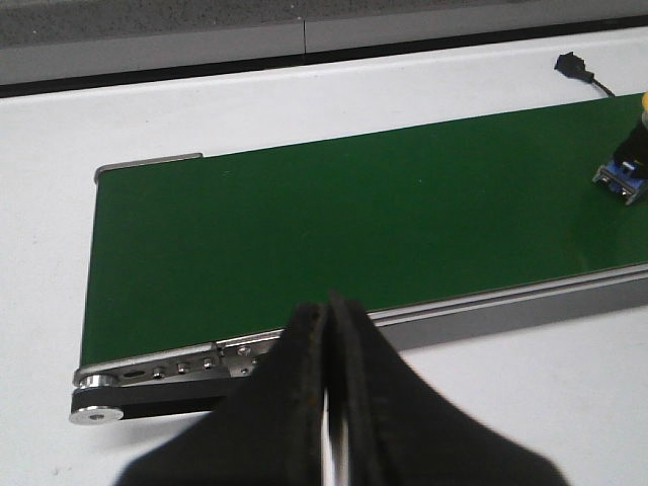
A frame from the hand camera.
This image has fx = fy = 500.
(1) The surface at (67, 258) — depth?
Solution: around 0.403 m
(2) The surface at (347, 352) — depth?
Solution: around 0.087 m
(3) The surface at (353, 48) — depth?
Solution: around 0.551 m
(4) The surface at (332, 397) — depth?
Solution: around 0.103 m
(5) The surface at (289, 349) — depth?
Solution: around 0.090 m
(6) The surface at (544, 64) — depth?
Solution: around 0.545 m
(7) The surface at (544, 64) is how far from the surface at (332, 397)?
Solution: around 0.542 m
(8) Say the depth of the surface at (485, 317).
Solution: around 0.371 m
